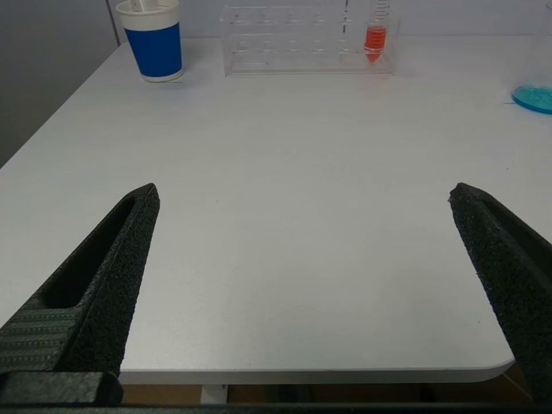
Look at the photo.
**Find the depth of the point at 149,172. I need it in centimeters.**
It's roughly 35.7 centimeters from the lens.

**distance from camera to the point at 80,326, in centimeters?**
It's about 7.2 centimeters away.

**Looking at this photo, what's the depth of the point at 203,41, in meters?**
0.655 meters or so.

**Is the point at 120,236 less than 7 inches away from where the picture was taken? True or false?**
true

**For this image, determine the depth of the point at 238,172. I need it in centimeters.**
35.3 centimeters.

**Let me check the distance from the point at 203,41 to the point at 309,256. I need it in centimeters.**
It's about 52.6 centimeters.

